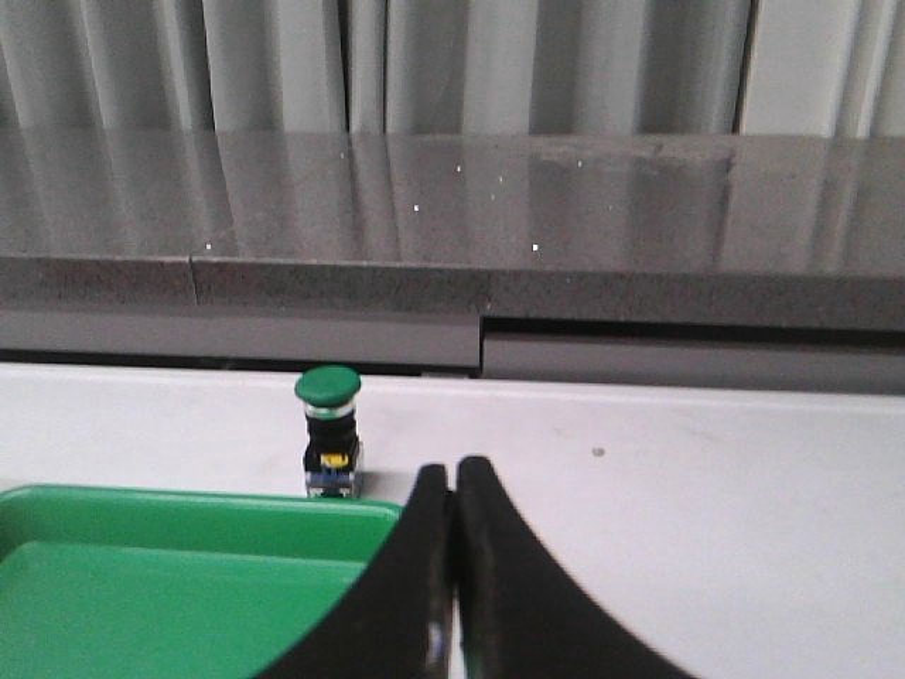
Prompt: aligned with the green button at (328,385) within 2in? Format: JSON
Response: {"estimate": false}

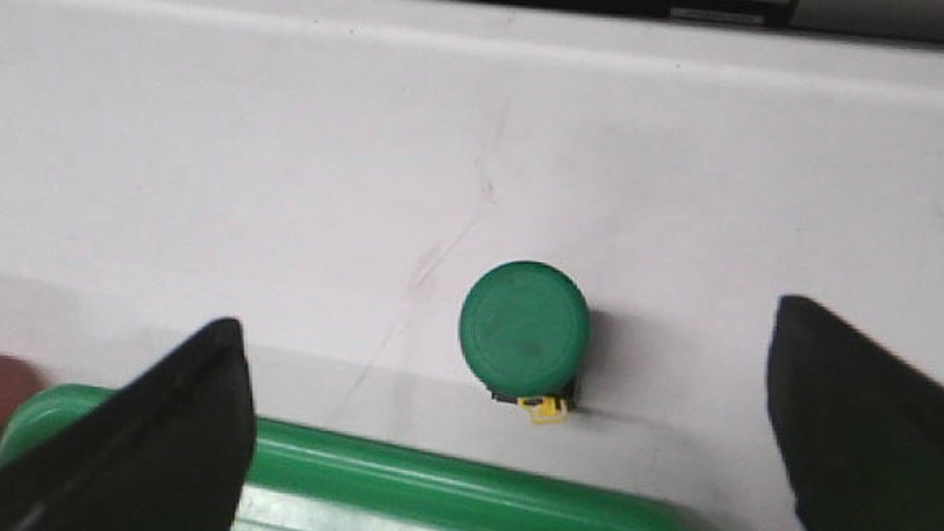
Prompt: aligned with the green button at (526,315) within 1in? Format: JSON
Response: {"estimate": false}

